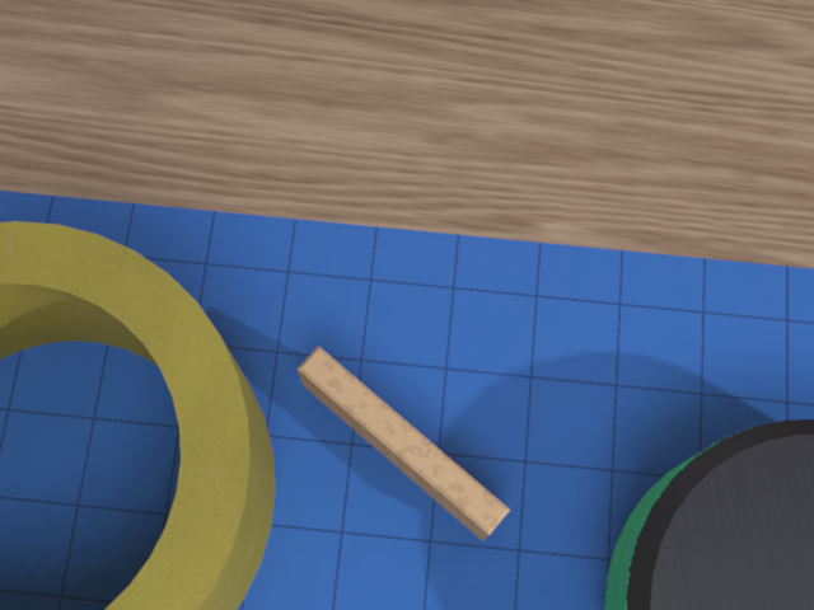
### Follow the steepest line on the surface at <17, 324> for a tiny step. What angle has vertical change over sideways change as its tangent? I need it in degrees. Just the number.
90

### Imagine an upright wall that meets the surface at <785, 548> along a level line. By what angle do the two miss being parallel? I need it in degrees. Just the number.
90

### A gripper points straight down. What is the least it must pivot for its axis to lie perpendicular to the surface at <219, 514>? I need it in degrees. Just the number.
0

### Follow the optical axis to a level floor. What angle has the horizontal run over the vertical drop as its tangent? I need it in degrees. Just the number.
17

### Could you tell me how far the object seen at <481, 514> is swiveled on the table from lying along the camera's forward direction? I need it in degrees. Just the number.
51

